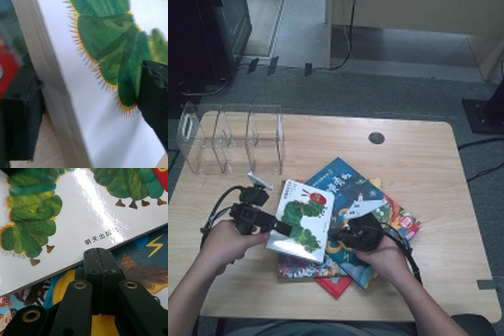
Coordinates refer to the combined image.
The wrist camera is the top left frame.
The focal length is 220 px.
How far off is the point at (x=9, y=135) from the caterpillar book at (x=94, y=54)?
4.5 cm
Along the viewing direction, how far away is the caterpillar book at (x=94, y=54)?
9.1 cm
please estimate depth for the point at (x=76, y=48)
8.5 cm
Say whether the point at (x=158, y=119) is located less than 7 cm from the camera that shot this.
No
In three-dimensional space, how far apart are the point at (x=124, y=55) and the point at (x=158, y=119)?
3.2 cm
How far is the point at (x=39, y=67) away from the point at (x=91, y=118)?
2.8 cm
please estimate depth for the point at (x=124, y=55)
10.3 cm
